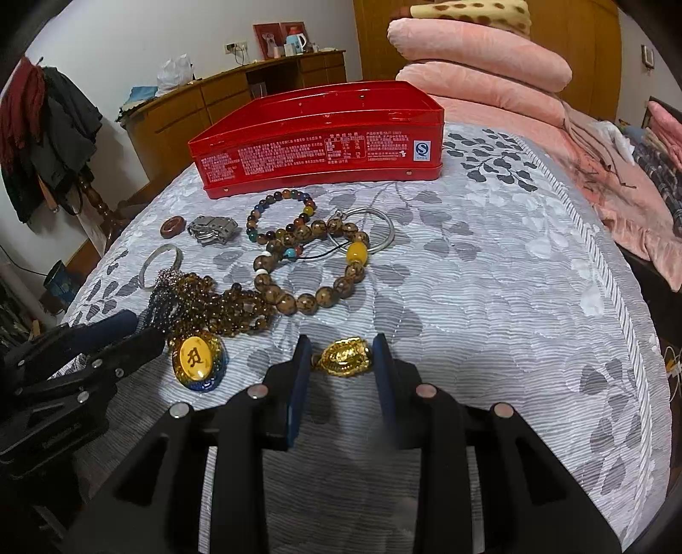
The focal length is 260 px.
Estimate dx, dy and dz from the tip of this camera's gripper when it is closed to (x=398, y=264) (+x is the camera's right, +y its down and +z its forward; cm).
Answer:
(3.3, -4.6, 2.9)

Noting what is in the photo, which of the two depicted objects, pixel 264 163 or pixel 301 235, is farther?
pixel 264 163

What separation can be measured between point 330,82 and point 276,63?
30.33 inches

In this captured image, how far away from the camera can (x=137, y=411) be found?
0.105 m

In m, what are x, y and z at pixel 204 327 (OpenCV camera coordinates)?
(-0.082, 0.029, 0.139)

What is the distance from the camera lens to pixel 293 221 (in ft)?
0.620

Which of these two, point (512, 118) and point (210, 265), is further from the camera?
point (512, 118)

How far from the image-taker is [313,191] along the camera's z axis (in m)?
0.225

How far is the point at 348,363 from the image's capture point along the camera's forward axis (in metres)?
0.115

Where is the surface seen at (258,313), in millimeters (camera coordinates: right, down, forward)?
(-46, 19, 139)

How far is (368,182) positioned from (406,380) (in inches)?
7.44

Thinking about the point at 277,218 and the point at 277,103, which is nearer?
the point at 277,218

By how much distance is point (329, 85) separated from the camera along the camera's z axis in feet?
1.073

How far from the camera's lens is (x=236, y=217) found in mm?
216

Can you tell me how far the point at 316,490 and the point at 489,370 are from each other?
0.316 feet

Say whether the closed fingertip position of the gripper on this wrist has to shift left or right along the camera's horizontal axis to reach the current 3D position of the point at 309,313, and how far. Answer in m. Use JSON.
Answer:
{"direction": "left", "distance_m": 0.019}

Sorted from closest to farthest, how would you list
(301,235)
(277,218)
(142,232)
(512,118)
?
(301,235) → (277,218) → (142,232) → (512,118)

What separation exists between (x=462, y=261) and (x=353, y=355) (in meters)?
0.093

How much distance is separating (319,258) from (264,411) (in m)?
0.115

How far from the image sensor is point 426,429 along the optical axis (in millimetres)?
61

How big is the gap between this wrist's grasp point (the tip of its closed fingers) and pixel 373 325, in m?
0.020

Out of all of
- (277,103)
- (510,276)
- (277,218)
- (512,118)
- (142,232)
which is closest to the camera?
(510,276)

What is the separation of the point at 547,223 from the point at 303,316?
0.210 metres

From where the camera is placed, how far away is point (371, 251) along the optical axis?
16.7 cm

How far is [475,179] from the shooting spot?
0.715 ft

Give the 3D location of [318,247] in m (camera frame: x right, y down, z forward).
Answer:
(-0.016, -0.022, 0.176)

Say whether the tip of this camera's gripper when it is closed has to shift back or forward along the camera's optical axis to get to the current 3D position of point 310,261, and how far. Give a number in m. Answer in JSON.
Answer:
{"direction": "forward", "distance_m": 0.039}
